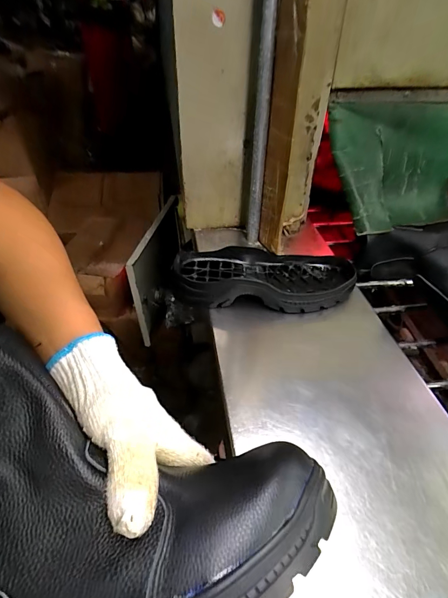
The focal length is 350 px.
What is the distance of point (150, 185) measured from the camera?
1.54m

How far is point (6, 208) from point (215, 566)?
0.33 metres

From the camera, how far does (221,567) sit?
192 millimetres

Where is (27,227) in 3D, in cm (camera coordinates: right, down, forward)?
(-18.4, -6.7, 33.1)

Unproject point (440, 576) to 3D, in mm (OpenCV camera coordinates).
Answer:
(168, 215, 270)

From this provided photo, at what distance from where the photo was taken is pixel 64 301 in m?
0.32

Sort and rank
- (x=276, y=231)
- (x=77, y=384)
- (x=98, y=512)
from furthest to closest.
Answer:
(x=276, y=231) → (x=77, y=384) → (x=98, y=512)

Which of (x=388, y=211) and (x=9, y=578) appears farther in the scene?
(x=388, y=211)

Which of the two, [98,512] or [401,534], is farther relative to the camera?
[401,534]

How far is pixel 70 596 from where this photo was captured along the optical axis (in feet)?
0.60

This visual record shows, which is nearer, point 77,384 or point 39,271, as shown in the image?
point 77,384

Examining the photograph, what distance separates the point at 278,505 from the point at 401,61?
2.433ft

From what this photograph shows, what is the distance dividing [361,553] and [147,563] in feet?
0.60

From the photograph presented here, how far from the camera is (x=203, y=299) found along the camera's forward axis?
49.1cm

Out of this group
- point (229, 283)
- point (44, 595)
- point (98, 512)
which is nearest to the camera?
point (44, 595)

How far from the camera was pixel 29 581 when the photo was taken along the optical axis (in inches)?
7.31

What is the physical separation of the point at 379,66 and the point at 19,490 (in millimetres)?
772

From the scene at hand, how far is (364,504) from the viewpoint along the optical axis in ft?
1.01

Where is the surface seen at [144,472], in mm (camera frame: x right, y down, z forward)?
(-48, 105, 212)

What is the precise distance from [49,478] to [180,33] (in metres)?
0.67

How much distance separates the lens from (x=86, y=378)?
26.1 cm

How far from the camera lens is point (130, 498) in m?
0.20

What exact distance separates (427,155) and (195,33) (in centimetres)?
44.9
